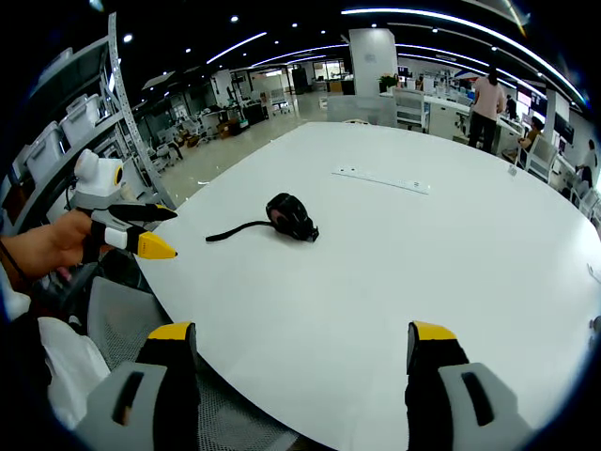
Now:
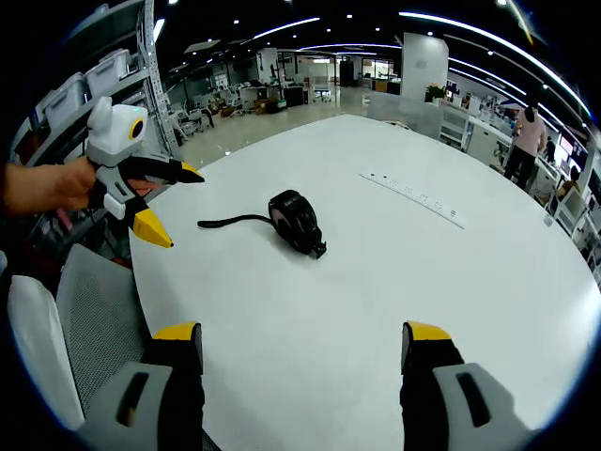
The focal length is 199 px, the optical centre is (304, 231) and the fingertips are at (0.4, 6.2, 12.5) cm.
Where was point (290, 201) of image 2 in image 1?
[284, 201]
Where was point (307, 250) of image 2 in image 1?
[305, 236]
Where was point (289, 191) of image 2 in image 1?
[281, 194]
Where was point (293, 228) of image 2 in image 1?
[290, 221]
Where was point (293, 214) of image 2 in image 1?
[288, 210]
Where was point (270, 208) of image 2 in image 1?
[269, 210]
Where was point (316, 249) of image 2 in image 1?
[311, 234]
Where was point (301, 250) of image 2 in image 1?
[300, 238]
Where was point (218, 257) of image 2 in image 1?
[230, 263]
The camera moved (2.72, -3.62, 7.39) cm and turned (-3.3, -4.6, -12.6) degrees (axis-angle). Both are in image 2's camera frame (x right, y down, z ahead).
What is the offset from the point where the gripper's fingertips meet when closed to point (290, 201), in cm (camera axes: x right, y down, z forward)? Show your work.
In image 1: (284, 201)
Lens distortion: small
With the camera's turn undone = (284, 201) rotated by (3.3, 4.6, 12.6) degrees = (308, 187)
Disparity in x = 308 - 290 = 18 px
Pixels from centre = 308 - 304 = 4 px
Depth = (focal length * move right - pixels from centre * move ahead) / disparity = (199 * 2.72 - 4 * 7.39) / 18 = (541.28 - 29.56) / 18 = 511.72 / 18 = 28.4 cm
Right of the camera ~ -1.9 cm
Down from the camera ~ -4.4 cm
From the fingertips = (right, down, depth) - fingertips = (-1.9, -4.4, 28.4) - (0.4, 6.2, 12.5) = (-2.3, -10.6, 15.9) cm
Between the fingers? no
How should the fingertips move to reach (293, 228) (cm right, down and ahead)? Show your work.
In image 1: (290, 221)
Lens distortion: small
With the camera's turn undone = (290, 221) rotated by (3.3, 4.6, 12.6) degrees = (310, 209)
Disparity in y = 209 - 228 = -19 px
Pixels from centre = 209 - 231 = -22 px
Depth = (focal length * move down - pixels from centre * move ahead) / disparity = (199 * (-3.62) - (-22) * 7.39) / (-19) = (-720.38 - (-162.58)) / (-19) = -557.8 / (-19) = 29.4 cm
Right of the camera = (x - centre x) * depth / focal length = (293 - 304) * 29.4 / 199 = -1.6 cm
Down from the camera = (y - centre y) * depth / focal length = (228 - 231) * 29.4 / 199 = -0.4 cm
From the fingertips = (right, down, depth) - fingertips = (-1.6, -0.4, 29.4) - (0.4, 6.2, 12.5) = (-2.0, -6.6, 16.9) cm
Between the fingers? no
